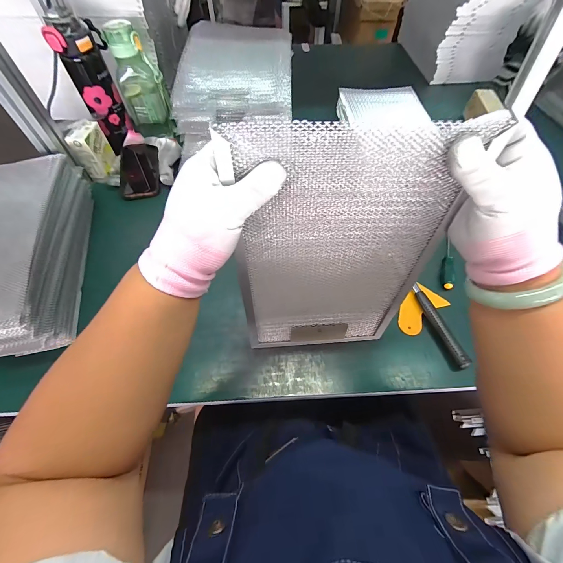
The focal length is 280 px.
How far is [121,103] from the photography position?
623 mm

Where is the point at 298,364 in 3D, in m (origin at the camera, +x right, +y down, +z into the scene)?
(0.027, 0.130, 0.438)

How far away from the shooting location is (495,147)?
0.198 m

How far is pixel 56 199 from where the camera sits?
1.583 feet

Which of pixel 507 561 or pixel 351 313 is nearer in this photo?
pixel 507 561

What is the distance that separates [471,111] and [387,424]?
806mm

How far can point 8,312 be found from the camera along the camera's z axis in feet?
1.195

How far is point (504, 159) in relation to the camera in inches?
7.97

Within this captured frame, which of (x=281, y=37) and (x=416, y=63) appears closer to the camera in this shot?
(x=281, y=37)

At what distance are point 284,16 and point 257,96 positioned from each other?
206.0cm

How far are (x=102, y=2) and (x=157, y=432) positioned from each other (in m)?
1.185

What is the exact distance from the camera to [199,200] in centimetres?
21.4

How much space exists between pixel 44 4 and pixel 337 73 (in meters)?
0.848

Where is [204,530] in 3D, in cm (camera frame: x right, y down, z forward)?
(-5.8, 18.6, 21.0)

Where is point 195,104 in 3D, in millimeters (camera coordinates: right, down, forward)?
(-152, -311, 495)

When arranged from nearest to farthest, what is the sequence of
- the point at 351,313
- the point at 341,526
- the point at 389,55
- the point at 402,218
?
1. the point at 341,526
2. the point at 402,218
3. the point at 351,313
4. the point at 389,55

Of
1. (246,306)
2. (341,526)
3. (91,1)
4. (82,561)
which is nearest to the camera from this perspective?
(82,561)

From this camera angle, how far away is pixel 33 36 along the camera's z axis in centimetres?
59.8

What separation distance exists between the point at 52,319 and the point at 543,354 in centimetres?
59.6

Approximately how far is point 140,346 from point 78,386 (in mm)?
51

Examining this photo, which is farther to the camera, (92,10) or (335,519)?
(92,10)

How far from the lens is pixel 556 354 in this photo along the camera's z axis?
0.229 m

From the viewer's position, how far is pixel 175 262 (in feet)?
0.696
